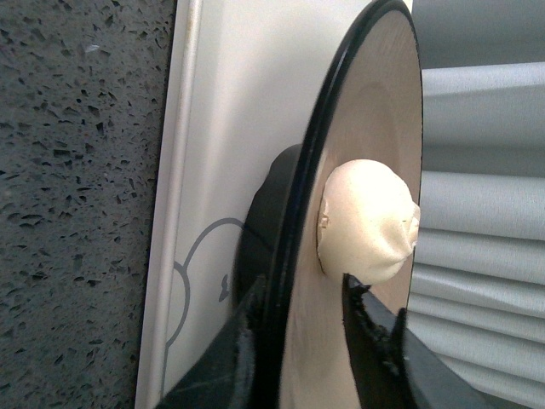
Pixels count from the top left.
(1) Which is further into the scene, the bun at column 368, row 220 or point column 456, row 26?
Solution: Point column 456, row 26
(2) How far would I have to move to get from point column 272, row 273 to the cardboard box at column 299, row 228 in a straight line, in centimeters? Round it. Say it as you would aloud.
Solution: Not in the image
(3) Give the pixel coordinates of a plate.
Solution: column 375, row 102
